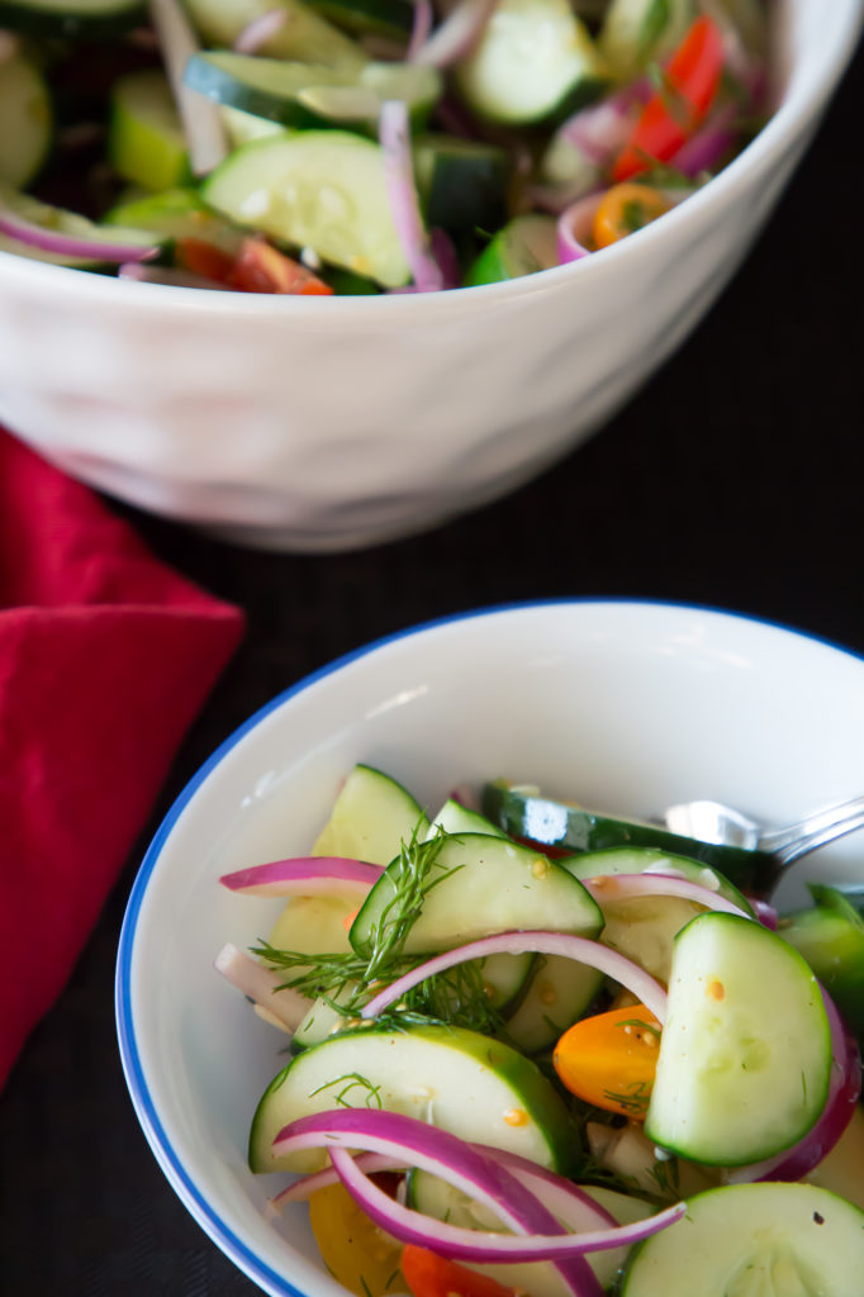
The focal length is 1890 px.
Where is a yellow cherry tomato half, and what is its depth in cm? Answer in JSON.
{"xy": [611, 1060], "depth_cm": 28.3}
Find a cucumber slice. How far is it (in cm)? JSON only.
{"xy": [421, 1089], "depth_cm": 27.6}
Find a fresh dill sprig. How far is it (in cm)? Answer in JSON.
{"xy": [380, 944], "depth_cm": 28.7}
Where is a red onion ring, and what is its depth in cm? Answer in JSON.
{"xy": [537, 948], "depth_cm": 28.7}
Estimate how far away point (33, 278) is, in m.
0.298
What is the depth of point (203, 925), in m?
0.301
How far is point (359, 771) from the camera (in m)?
0.314
